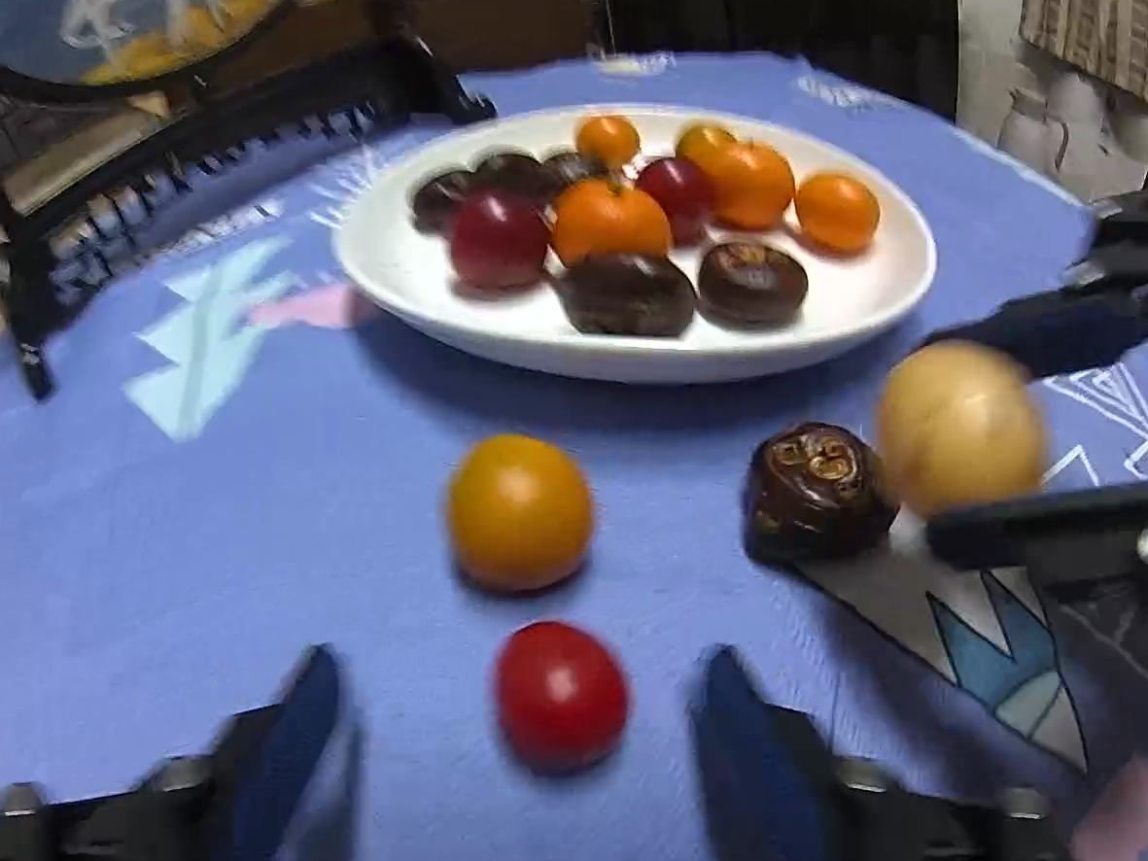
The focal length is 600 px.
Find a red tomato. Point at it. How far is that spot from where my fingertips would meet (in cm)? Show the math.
Where the fingertips would meet: at (519, 658), depth ≈ 13.1 cm
Red tomato: at (560, 694), depth ≈ 11.0 cm
Forward = object depth - fingertip depth = 11.0 - 13.1 = -2.1 cm
Right of the fingertips ≈ 0.8 cm
Down from the fingertips ≈ 0.2 cm
Straight-line distance = √(forward² + right² + down²) = √((-2.1)² + 0.8² + 0.2²) = 2.3 cm
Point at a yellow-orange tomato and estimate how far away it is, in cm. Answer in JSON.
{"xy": [518, 512], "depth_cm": 13.2}
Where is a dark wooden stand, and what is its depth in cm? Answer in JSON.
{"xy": [218, 145], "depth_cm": 33.0}
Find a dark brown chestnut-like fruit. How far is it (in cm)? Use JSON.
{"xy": [817, 491], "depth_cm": 13.6}
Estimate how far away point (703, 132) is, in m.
0.250
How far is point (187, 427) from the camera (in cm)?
21.5
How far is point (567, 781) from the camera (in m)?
0.120
